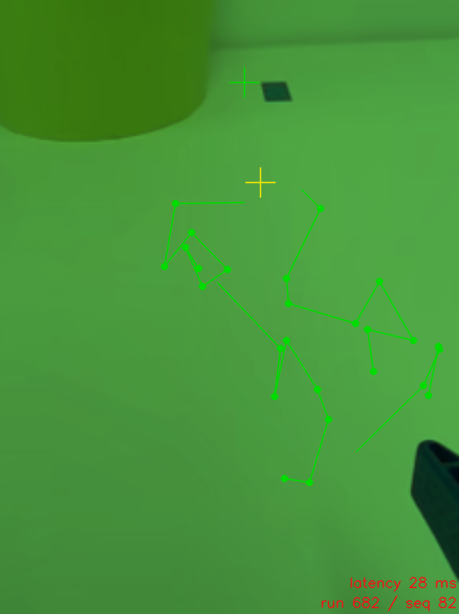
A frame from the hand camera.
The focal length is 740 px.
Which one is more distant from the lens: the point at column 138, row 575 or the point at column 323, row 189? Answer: the point at column 323, row 189
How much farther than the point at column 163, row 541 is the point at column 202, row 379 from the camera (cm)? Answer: 5.9cm
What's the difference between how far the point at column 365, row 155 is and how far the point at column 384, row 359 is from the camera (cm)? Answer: 14.9cm
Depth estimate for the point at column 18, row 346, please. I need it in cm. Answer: 30.5cm
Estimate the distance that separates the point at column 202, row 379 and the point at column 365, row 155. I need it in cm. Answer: 22.0cm
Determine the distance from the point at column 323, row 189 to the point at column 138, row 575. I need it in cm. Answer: 25.5cm
